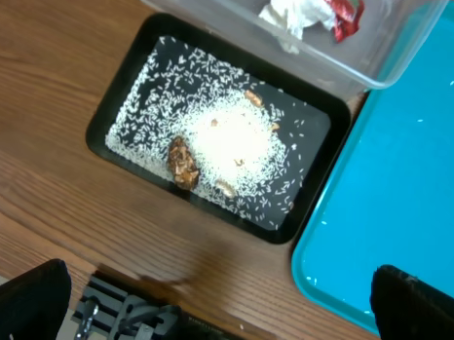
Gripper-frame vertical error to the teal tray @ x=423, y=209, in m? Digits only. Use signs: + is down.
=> 0.15
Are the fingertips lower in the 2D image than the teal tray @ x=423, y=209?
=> yes
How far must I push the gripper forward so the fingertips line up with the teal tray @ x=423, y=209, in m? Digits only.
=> 0.26
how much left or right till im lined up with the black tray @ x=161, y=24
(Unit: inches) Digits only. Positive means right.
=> -3
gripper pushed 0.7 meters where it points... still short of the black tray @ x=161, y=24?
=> no
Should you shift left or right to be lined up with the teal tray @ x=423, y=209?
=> right
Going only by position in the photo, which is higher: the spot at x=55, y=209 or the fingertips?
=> the spot at x=55, y=209
